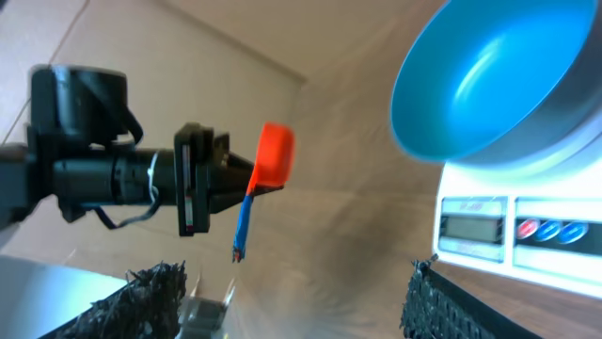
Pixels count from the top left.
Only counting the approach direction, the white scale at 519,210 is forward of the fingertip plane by 13 cm.
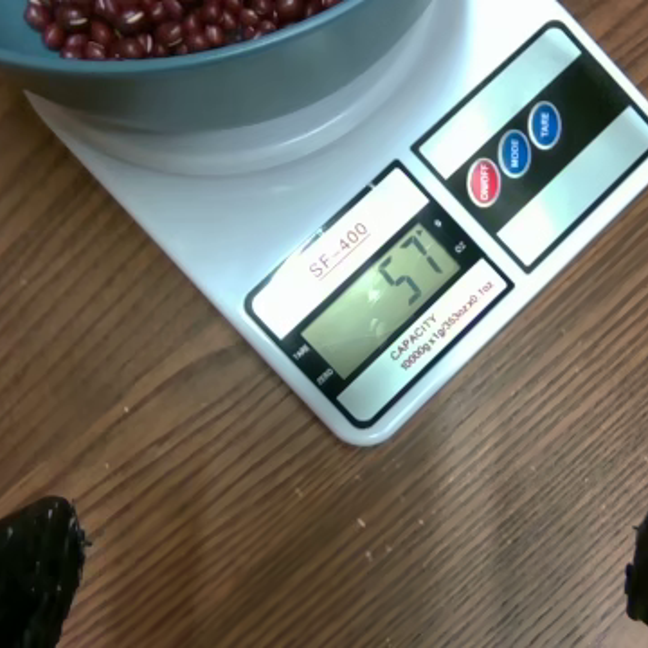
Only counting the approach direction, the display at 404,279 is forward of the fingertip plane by 10 cm.
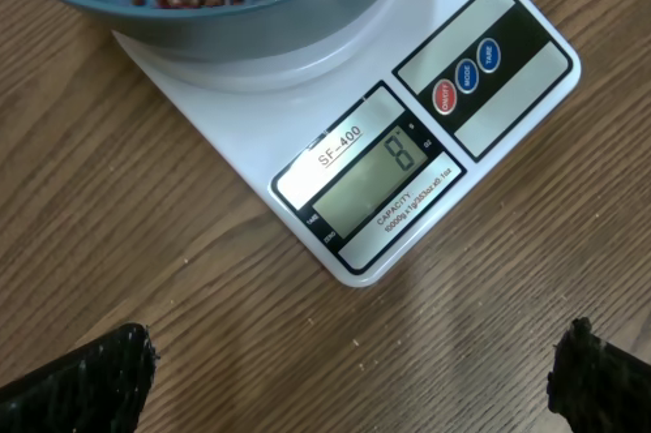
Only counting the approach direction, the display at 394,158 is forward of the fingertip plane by 10 cm.
